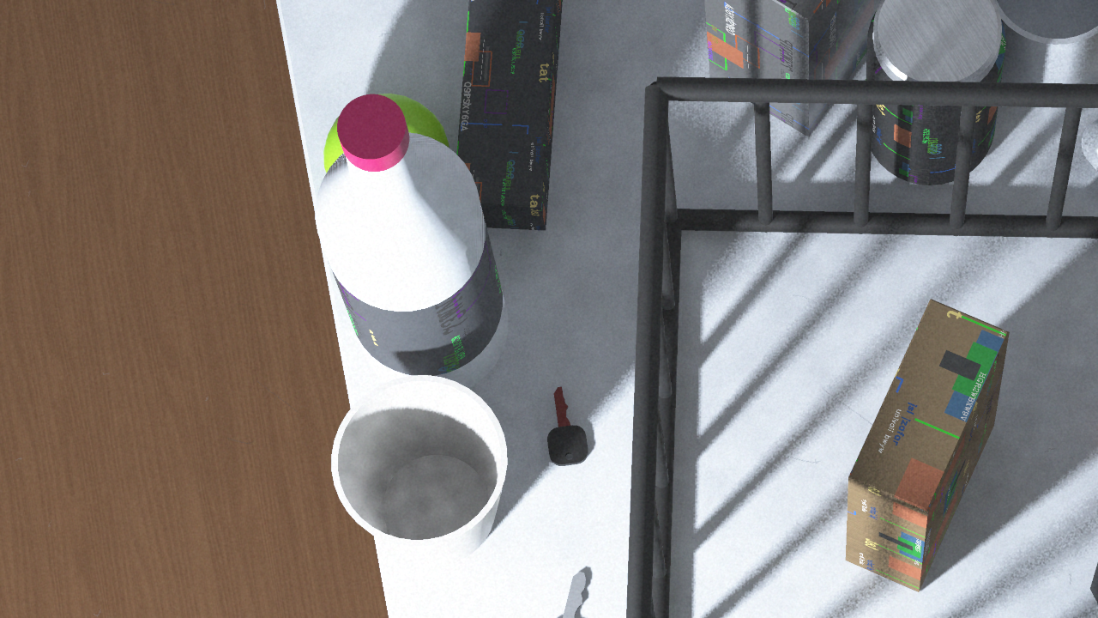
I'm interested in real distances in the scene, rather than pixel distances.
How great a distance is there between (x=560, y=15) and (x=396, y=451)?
0.25 meters

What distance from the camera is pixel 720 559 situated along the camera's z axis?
2.00 metres

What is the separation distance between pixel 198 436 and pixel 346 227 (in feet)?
2.96

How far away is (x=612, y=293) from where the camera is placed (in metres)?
2.04

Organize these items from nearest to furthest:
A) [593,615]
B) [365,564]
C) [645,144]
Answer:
[645,144], [593,615], [365,564]

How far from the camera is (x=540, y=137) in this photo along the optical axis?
2.03 m

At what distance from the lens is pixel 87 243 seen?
2.76 metres

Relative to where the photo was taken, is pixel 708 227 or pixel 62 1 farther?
pixel 62 1

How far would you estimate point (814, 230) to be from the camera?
2037 millimetres

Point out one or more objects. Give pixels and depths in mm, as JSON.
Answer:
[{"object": "cup", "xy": [421, 467], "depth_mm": 2020}, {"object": "key", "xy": [566, 437], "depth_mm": 2020}]

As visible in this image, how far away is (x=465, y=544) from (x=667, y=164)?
208mm

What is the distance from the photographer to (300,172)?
277.0 cm

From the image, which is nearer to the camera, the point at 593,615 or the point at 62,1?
the point at 593,615

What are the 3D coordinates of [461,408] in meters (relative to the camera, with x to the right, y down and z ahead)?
(-0.042, 0.048, 1.955)

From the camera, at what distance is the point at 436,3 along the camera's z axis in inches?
82.50

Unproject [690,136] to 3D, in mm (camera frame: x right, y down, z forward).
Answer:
(72, -88, 2066)

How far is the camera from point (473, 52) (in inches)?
80.51

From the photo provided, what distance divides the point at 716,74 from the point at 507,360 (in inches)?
7.14
